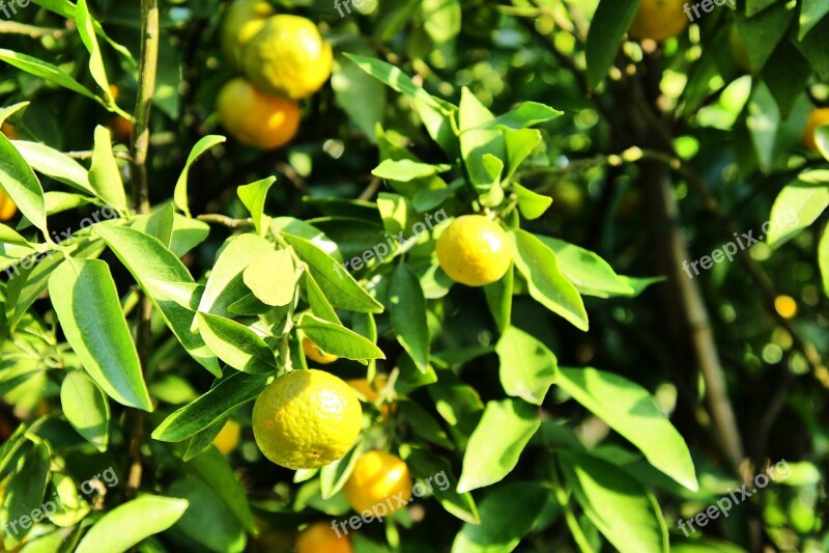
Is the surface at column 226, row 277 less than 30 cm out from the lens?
no

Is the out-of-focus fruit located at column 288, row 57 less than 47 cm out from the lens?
no

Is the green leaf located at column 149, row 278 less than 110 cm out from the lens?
yes

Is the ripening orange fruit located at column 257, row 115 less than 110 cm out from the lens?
yes

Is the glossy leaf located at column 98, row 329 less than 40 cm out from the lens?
no

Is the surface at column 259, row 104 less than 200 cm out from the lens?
yes

